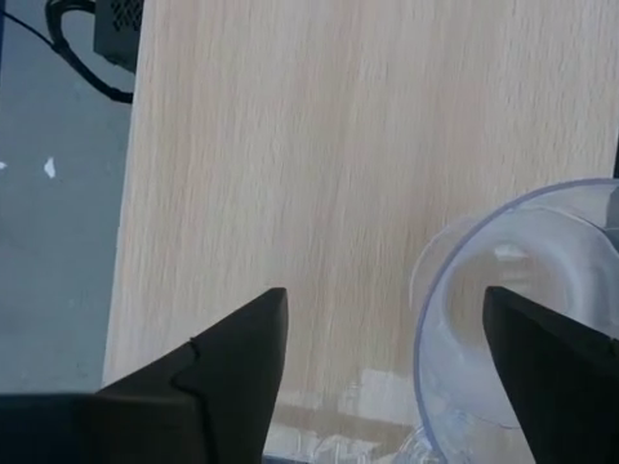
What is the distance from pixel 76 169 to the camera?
1.27 meters

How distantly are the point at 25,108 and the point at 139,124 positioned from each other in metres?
1.38

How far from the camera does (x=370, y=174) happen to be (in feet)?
0.53

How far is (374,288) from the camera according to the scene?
6.40 inches

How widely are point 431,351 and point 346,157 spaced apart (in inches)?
3.26

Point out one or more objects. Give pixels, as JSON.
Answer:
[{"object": "tiny clear glass cup", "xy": [553, 270]}]

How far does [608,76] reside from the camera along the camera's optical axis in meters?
0.14

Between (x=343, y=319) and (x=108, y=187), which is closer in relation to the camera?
(x=343, y=319)

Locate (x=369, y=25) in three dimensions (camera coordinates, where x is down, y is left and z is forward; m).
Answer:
(-0.081, -0.024, 0.162)

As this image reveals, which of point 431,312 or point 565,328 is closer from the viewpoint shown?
point 565,328

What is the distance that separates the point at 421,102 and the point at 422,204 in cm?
4.0

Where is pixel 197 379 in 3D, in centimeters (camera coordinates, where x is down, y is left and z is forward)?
(2.2, 1.6, 6.3)

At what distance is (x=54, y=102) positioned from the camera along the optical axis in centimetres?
127.5

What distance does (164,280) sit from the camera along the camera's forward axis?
18.0 cm

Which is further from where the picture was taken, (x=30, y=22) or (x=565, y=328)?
(x=30, y=22)

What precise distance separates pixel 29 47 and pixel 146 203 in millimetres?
1430

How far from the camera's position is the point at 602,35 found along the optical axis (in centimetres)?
14.5

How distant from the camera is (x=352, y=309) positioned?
164mm
